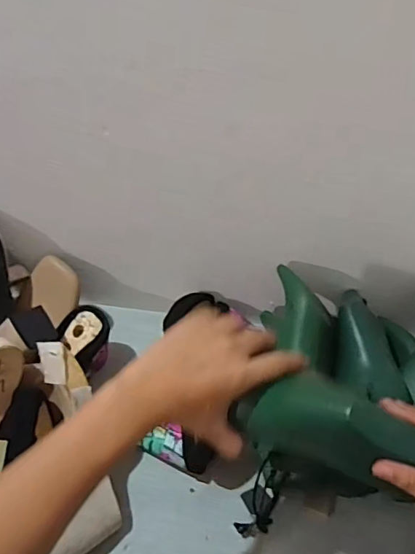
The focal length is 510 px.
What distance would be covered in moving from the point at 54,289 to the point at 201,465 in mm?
292

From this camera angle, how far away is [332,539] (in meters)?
0.531

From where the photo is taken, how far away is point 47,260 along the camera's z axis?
2.193ft

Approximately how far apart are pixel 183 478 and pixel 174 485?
0.017m

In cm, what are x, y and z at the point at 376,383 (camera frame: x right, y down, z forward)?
(17.4, 11.2, 50.8)

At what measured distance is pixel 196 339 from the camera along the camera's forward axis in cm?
37.9

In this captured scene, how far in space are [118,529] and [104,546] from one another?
0.027 meters

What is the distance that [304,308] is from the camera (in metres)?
0.567

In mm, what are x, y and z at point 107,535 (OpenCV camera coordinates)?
(-107, 281, 517)

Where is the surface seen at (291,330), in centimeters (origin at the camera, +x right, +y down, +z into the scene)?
(9.5, 6.5, 56.3)

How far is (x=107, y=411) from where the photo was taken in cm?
34.1

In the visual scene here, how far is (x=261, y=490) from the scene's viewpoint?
0.552 m

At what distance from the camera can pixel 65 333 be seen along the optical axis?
0.637m

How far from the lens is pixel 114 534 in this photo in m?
0.535

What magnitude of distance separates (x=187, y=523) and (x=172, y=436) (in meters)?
0.098

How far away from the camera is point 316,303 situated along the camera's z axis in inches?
22.55

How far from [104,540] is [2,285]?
1.072 feet
